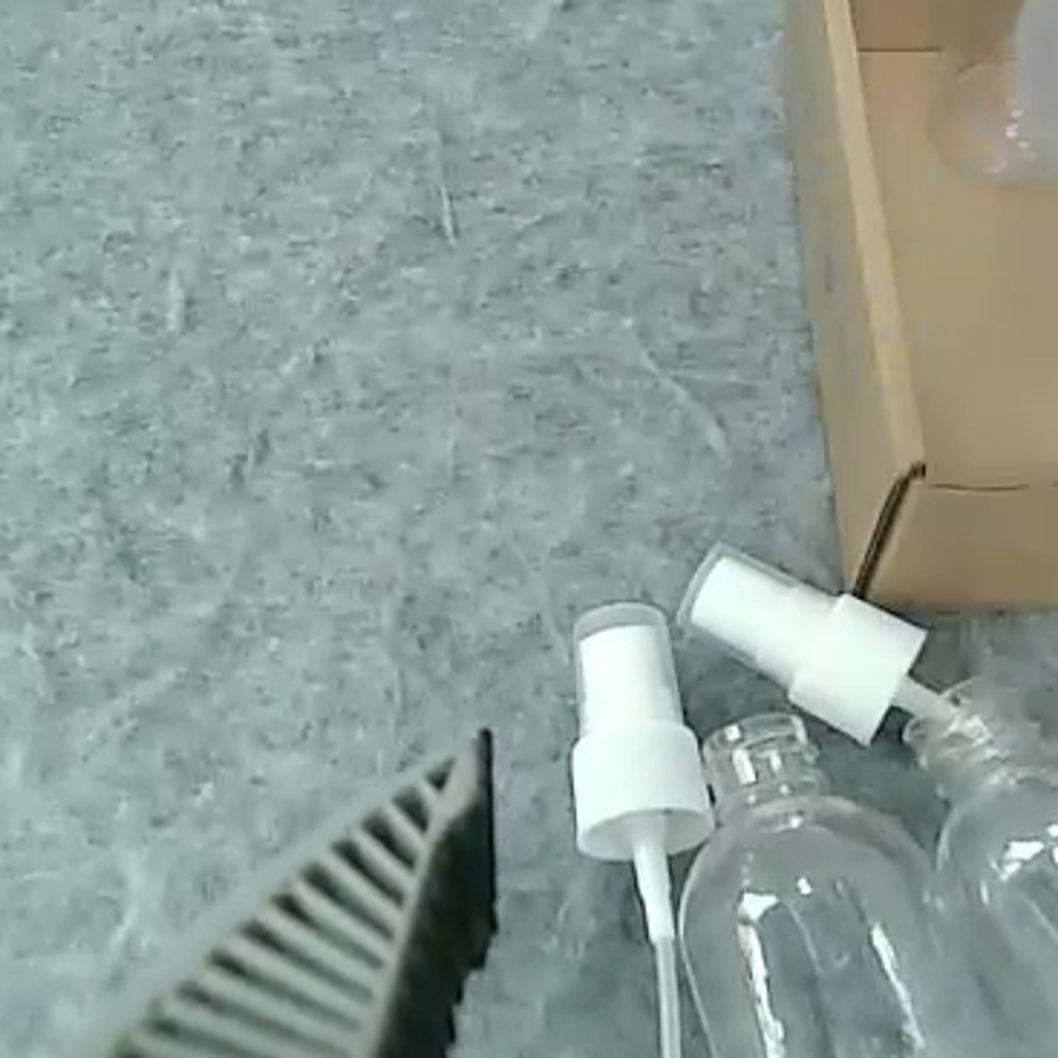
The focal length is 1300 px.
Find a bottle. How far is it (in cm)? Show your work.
Pixel: (851, 1030)
Edges: (705, 1029), (963, 954)
Size in the image = √((963 − 705)² + (1029 − 954)²) = 269 px
Actual size ≈ 4.5 cm
Depth = focal length × actual size ÷ size in the image = 1300 × 4.5 ÷ 269 = 21.7 cm
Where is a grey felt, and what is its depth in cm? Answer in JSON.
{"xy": [260, 266], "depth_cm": 28.9}
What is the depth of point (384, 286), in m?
0.29
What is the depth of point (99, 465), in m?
0.27
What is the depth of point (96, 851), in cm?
22.8
